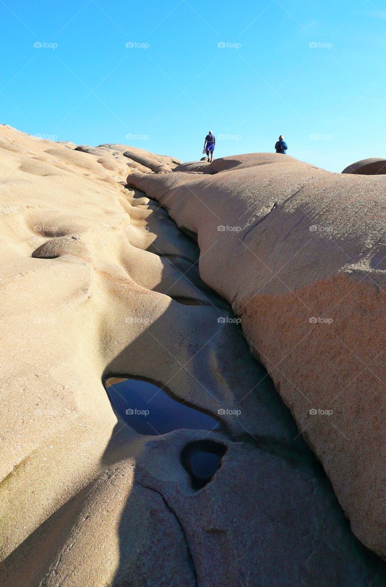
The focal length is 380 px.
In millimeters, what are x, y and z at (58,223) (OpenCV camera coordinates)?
(-1449, -756, 4121)

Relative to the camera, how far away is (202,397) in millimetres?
2725

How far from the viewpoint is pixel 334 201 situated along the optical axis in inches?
114

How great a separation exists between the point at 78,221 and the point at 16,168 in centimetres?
238

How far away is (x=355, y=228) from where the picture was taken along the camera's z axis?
2406 millimetres

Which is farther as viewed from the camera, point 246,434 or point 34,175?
point 34,175

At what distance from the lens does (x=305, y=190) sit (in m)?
3.52

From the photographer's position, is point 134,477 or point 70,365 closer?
point 134,477

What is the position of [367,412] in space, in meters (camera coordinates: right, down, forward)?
(0.84, 0.58, 1.85)

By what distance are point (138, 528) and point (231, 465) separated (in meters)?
0.60

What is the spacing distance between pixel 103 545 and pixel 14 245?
277cm

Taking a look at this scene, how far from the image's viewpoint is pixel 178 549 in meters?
1.64

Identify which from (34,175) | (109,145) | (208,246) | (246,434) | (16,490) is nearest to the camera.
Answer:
(16,490)

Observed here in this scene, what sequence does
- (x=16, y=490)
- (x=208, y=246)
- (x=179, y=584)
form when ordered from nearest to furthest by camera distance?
(x=179, y=584) < (x=16, y=490) < (x=208, y=246)

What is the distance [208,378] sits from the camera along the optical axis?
292 cm

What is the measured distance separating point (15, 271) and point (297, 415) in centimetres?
224

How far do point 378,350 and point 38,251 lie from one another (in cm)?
307

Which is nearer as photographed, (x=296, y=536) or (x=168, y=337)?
(x=296, y=536)

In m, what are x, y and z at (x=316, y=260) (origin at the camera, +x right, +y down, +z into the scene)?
(0.80, -0.21, 2.49)

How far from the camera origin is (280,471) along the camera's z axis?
2.09 meters

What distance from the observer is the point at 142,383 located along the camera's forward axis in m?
2.96

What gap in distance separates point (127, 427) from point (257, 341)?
1.17m

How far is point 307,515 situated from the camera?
73.3 inches
